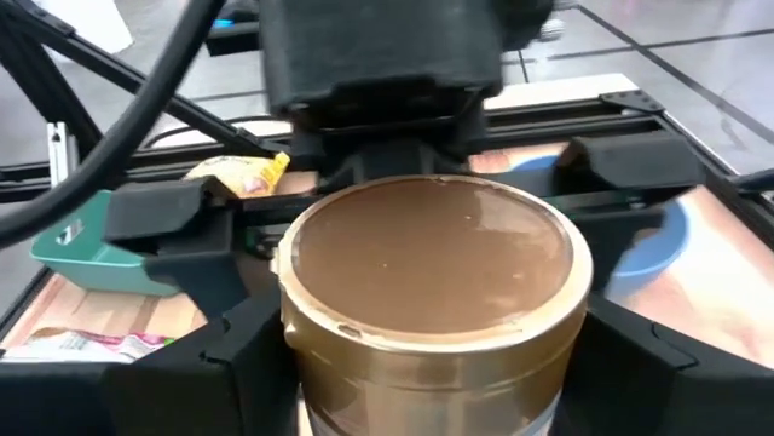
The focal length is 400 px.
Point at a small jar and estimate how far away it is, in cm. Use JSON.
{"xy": [433, 264], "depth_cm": 7.4}
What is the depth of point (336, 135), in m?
0.117
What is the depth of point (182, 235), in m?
0.114
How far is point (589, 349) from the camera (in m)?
0.076
